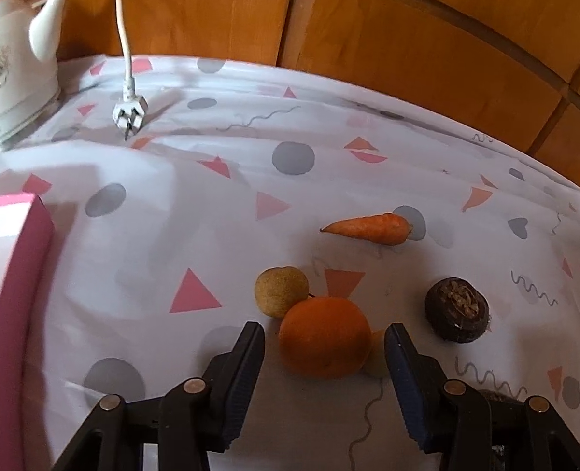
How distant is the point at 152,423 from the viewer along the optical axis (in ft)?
0.21

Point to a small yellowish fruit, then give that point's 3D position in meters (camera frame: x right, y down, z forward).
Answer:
(281, 291), at (-0.004, 0.026, 0.136)

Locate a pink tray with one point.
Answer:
(20, 300)

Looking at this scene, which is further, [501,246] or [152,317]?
[501,246]

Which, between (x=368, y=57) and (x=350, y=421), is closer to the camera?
(x=350, y=421)

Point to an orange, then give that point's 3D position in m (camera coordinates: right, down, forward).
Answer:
[324,337], at (0.013, 0.040, 0.111)

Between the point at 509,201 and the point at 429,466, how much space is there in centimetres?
23.9

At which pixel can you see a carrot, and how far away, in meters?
(367,228), 0.187 meters

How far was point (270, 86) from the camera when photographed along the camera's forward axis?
297mm

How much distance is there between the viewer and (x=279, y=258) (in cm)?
17.1

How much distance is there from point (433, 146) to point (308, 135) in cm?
14.1

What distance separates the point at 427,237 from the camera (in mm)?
206

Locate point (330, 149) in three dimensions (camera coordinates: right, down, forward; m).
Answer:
(0.028, -0.063, 0.210)

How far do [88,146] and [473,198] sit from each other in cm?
31.7

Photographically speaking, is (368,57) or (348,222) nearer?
(348,222)

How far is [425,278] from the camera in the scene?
0.598ft

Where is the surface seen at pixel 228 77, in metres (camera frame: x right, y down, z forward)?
(-0.070, -0.170, 0.283)

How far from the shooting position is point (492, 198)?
0.720ft

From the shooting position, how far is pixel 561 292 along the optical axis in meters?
0.20

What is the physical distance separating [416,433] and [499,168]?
1.193 ft

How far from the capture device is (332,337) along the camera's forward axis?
11.1cm
